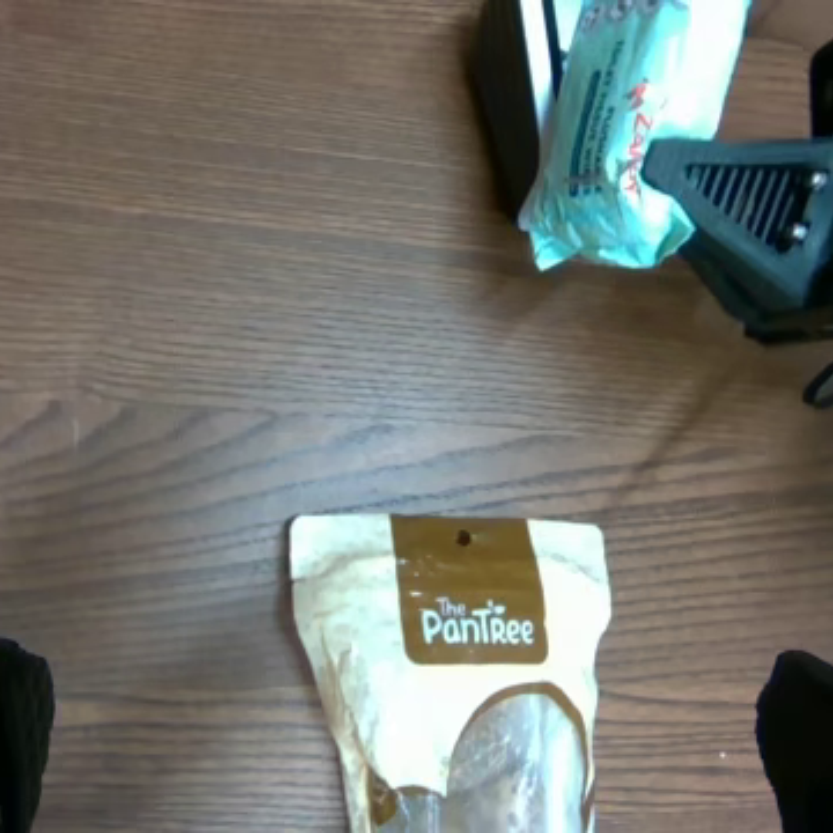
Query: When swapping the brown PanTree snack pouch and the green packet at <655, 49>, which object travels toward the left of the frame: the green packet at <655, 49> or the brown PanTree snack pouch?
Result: The green packet.
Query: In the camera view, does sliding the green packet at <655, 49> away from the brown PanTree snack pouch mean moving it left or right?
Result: Right.
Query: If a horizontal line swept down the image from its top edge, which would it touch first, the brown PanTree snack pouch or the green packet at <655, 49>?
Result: The green packet.
